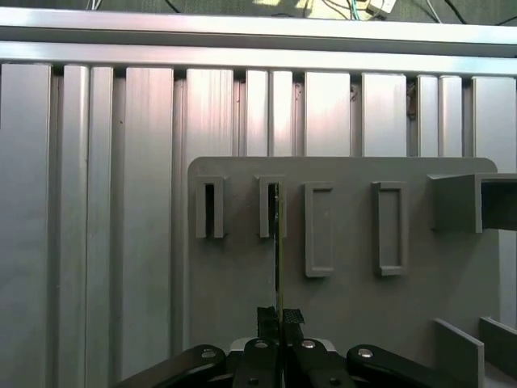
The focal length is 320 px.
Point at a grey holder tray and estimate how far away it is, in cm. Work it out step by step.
Pixel: (392, 264)
Edge pixels: (189, 272), (498, 272)
Span in the image = 498 - 189 = 309 px
Physical span: about 20.6 cm
Distance = focal length * physical span / span in the image = 320 * 20.6 / 309 = 21.3 cm
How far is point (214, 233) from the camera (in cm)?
18.3
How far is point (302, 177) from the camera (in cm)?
20.5
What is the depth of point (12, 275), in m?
0.203
